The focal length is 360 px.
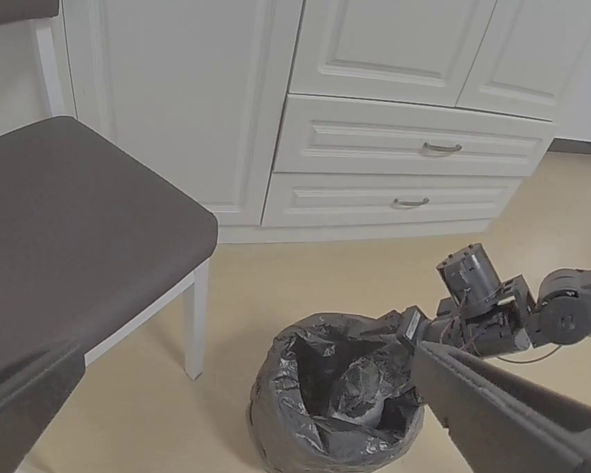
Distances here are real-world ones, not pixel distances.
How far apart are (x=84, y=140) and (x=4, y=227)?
188 mm

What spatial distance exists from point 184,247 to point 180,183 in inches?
16.71

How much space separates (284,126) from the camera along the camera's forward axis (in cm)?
68.7

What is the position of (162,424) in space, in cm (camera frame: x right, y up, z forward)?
(-23.4, -36.0, 61.6)

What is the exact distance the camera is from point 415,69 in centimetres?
66.3

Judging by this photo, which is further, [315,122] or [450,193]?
[450,193]

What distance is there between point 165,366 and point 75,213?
44.4cm

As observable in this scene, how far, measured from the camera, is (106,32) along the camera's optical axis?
18.47 inches

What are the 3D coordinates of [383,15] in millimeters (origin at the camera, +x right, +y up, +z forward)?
(171, 387, 564)

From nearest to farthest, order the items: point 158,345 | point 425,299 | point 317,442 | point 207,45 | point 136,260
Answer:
1. point 136,260
2. point 317,442
3. point 207,45
4. point 158,345
5. point 425,299

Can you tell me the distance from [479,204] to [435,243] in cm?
18.1

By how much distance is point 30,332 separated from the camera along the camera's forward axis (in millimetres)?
257

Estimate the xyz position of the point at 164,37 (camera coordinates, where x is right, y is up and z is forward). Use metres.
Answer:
(-0.212, 0.325, 0.503)

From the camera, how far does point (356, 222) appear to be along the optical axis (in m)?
0.979

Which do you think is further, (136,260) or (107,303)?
(136,260)

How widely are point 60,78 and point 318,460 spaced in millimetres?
716

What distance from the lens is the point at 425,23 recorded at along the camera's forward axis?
592 millimetres

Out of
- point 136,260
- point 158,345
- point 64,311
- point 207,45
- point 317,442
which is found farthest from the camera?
point 158,345

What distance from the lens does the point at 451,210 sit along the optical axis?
1043 mm

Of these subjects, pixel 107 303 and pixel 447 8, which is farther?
pixel 447 8

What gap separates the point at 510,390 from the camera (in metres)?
0.066

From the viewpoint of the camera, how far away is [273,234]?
37.53 inches

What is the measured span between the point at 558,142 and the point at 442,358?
2346 millimetres
